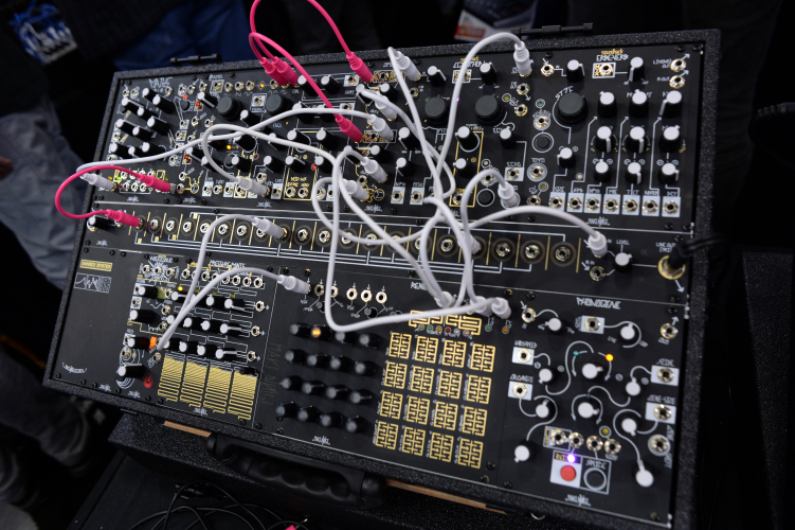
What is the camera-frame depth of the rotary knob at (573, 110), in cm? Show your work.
Edge pixels: (571, 92), (571, 124)
Physical size parallel to the image plane ≈ 2.2 cm
Size in pixels = 124 - 92 = 32 px
Focal length ≈ 530 px
Distance = focal length × physical size / size in pixels = 530 × 2.2 / 32 = 36.4 cm
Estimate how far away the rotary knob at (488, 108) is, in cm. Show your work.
Edge pixels: (488, 95), (488, 125)
Physical size parallel to the image plane ≈ 2.2 cm
Size in pixels = 125 - 95 = 30 px
Distance = focal length × physical size / size in pixels = 530 × 2.2 / 30 = 38.9 cm
